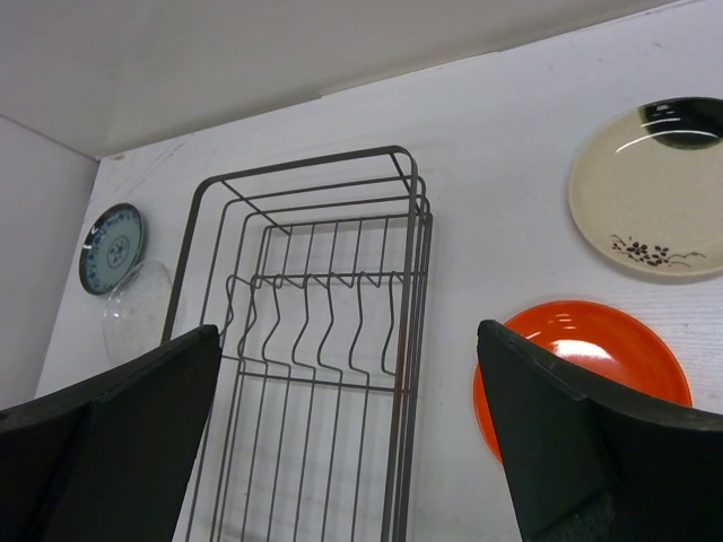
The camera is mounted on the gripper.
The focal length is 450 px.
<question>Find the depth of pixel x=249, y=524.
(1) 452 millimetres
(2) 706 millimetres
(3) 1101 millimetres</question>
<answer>1</answer>
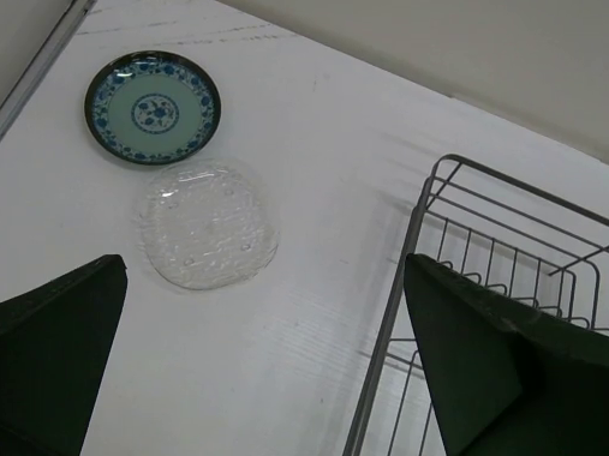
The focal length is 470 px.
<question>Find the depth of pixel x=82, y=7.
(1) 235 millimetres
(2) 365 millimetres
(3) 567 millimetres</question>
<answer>3</answer>
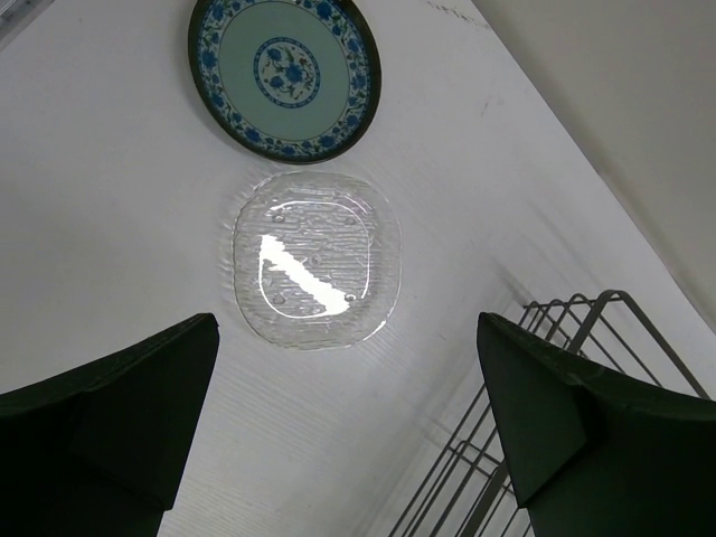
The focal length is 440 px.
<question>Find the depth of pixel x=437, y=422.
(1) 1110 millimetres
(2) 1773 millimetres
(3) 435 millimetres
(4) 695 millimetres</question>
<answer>3</answer>
